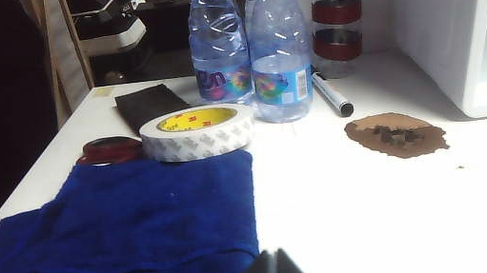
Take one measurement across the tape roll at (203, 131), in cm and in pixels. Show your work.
Physical span ≈ 11.1 cm
Edges: (143, 144), (252, 121)
Apparent span = √((252 - 143)² + (144 - 121)²) = 111 px
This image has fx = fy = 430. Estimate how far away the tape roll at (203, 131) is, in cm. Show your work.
Distance from the camera = focal length × physical span / apparent span = 430 × 11.1 / 111 = 43.0 cm
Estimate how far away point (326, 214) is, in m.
0.36
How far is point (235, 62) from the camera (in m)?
0.50
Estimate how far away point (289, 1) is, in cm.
45.4
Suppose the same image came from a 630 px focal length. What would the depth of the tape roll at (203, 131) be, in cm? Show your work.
Distance from the camera = focal length × physical span / apparent span = 630 × 11.1 / 111 = 63.0 cm
